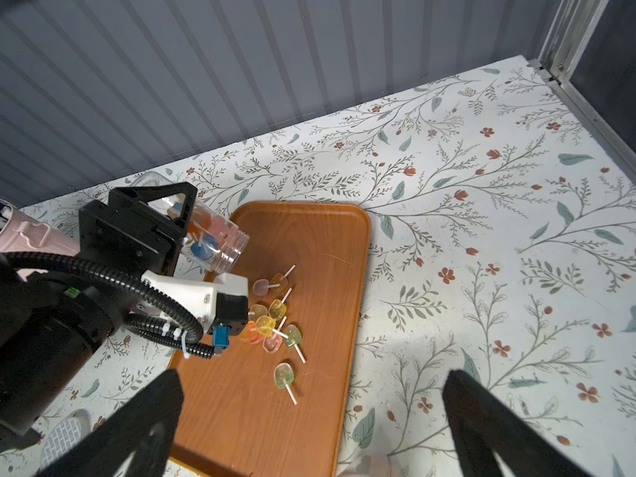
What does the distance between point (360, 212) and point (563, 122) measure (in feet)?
0.93

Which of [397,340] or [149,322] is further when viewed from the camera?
[397,340]

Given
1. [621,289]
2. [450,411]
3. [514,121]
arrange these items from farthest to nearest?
[514,121], [621,289], [450,411]

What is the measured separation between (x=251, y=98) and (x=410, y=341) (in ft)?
1.44

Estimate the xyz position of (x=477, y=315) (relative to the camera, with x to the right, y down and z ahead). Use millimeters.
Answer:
(162, 72, 273)

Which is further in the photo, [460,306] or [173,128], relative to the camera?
[173,128]

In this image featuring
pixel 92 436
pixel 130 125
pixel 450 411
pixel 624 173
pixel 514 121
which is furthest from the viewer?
pixel 130 125

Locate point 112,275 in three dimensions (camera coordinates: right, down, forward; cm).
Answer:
(-12.5, 2.1, 16.2)

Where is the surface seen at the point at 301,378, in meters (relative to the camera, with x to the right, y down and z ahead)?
(-0.018, 0.140, 0.289)

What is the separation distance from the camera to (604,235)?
27.4 centimetres

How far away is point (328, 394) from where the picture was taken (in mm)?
275

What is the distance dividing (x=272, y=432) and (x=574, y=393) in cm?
27.3

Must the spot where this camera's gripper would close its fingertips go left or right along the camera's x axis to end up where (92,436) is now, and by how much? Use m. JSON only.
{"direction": "left", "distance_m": 0.055}

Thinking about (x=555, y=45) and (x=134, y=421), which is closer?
(x=134, y=421)

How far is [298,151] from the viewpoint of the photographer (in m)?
0.47

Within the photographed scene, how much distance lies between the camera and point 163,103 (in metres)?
0.47

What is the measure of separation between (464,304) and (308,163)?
0.979 ft

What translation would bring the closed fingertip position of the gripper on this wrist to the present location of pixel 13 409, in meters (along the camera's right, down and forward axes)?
(-0.157, 0.033, 0.042)

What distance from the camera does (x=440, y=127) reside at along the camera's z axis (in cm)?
40.2

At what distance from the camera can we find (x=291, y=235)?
38.2 centimetres

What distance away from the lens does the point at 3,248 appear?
39.9 cm

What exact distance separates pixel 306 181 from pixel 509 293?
29.8cm

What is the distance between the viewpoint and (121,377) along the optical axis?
0.36m

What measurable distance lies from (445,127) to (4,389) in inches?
19.45

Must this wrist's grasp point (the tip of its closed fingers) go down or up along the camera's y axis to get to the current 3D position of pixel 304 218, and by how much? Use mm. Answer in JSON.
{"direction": "up", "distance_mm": 77}

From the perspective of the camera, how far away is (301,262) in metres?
0.36

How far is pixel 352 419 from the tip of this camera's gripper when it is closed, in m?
0.20
